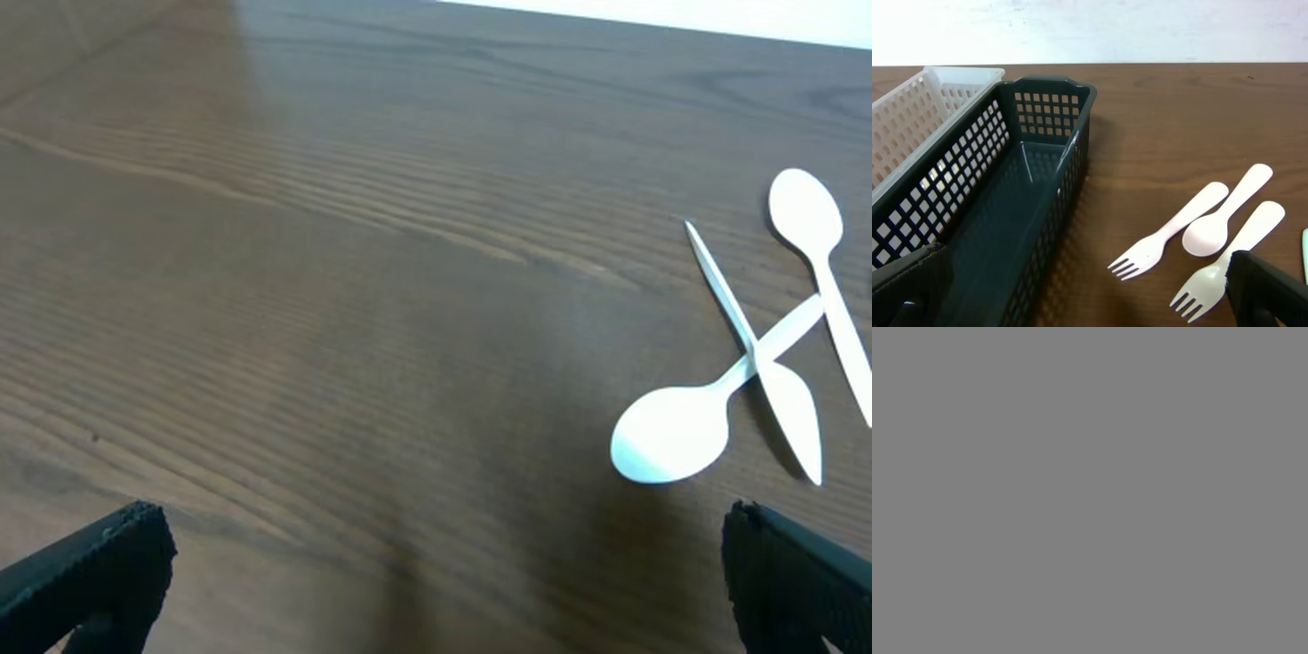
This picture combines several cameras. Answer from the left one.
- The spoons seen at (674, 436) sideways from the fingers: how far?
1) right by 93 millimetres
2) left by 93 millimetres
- 1
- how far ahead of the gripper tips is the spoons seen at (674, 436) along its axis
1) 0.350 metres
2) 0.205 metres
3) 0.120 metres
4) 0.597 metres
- 3
